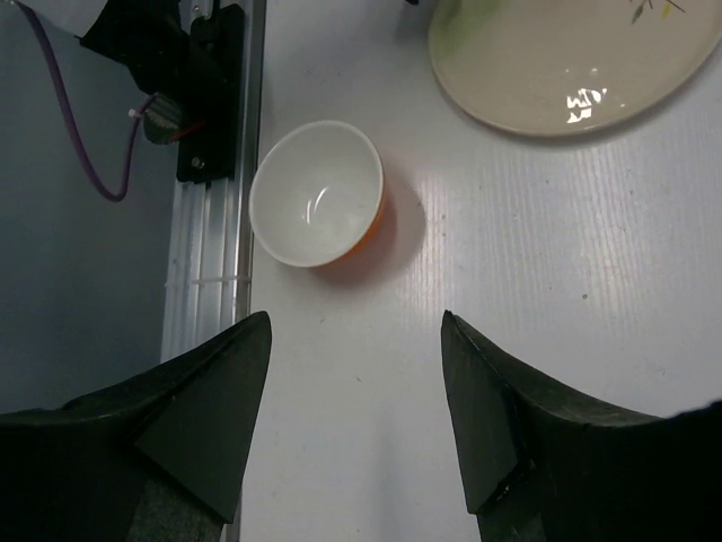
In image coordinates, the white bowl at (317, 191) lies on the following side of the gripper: left.
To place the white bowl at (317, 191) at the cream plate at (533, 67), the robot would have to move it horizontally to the right in the image.
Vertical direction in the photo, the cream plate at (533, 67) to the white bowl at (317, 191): down.
